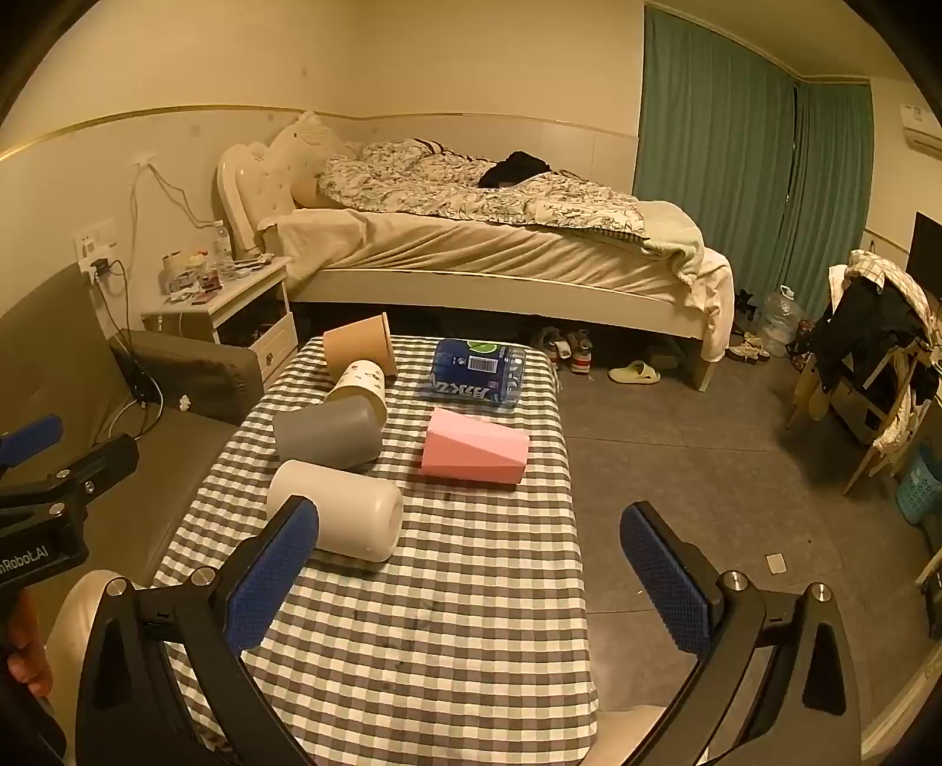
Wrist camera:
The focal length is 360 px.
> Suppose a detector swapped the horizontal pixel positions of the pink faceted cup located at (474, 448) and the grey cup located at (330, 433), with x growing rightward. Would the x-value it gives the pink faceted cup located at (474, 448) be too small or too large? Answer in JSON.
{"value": "too small"}
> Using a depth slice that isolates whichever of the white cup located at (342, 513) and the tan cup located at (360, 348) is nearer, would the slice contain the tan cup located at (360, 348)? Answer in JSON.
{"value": "no"}
